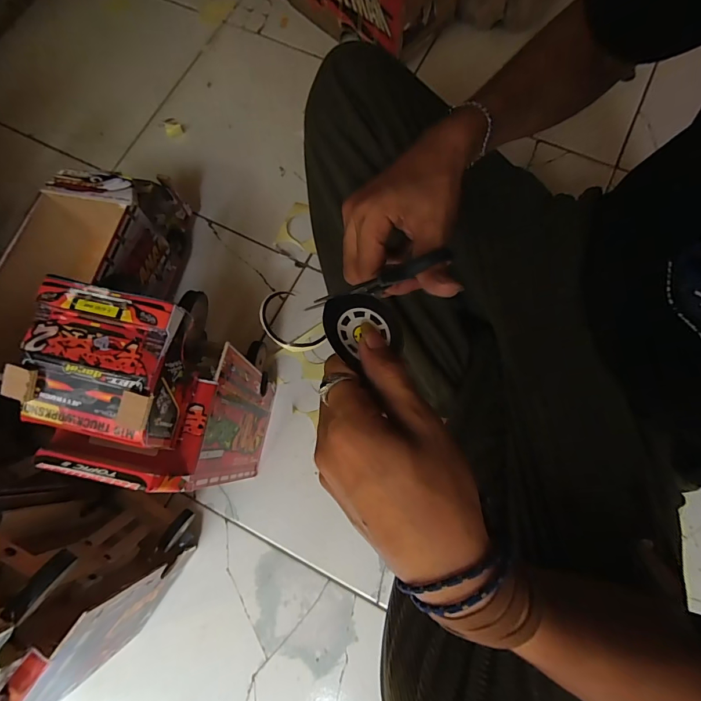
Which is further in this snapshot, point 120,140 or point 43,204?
point 120,140

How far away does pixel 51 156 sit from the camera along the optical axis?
700mm

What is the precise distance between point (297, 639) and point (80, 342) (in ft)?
1.543

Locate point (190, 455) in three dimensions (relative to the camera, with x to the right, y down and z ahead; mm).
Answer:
(-139, 91, 332)

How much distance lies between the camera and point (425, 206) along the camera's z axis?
0.908 ft

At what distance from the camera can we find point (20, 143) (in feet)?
2.316

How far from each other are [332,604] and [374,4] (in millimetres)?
931

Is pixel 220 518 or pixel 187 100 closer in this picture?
pixel 220 518

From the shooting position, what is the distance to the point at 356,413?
0.195 metres

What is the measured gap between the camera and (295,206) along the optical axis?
2.210ft

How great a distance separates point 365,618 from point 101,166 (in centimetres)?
85.7

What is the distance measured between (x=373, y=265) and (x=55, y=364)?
0.235 meters

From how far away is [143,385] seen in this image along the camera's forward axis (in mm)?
263

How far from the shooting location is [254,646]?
1.651 feet

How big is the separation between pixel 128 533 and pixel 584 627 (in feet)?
1.504

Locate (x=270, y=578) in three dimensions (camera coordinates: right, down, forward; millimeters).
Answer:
(-111, 312, 525)

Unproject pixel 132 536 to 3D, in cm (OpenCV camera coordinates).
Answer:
(-25.4, 21.6, 44.2)

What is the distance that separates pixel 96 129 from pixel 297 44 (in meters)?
0.415

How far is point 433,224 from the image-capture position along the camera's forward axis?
0.277m

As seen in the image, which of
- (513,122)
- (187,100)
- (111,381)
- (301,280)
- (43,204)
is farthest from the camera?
(187,100)

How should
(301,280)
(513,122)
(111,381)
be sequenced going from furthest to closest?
(301,280)
(513,122)
(111,381)

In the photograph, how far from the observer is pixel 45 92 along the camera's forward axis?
70.8 cm

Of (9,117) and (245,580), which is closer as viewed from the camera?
(245,580)
